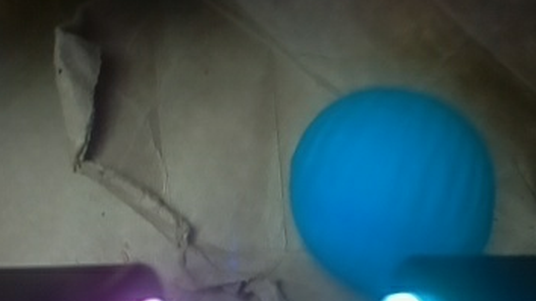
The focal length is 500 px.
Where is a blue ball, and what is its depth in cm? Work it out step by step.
Location: (391, 185)
Endpoints: (298, 225), (483, 142)
Size in pixels = √((483 - 298)² + (225 - 142)²) = 203 px
Real size ≈ 3.9 cm
Distance = focal length × real size / size in pixels = 500 × 3.9 / 203 = 9.6 cm
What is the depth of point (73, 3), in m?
0.129
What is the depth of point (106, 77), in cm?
11.6
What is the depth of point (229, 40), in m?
0.126
